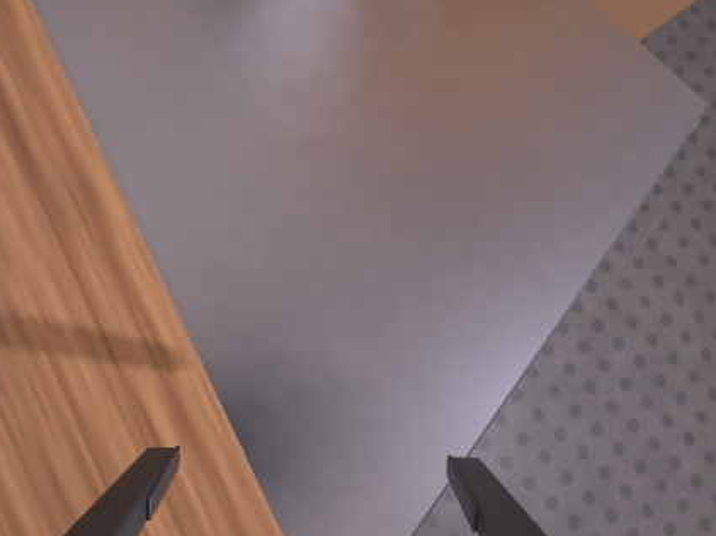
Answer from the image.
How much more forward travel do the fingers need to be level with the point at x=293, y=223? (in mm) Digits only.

51

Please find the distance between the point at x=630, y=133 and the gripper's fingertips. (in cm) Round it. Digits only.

17

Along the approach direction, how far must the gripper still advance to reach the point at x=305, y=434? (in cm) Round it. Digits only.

3

